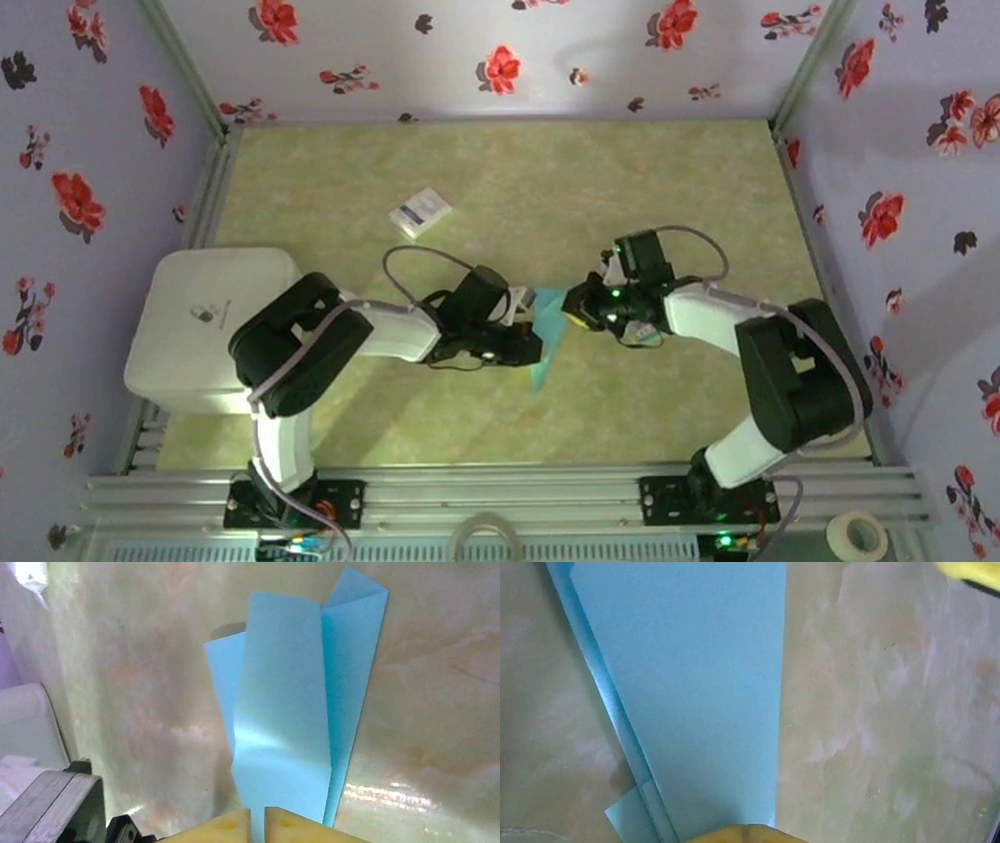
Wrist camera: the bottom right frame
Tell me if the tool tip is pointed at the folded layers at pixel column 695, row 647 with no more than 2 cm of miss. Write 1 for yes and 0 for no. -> 0
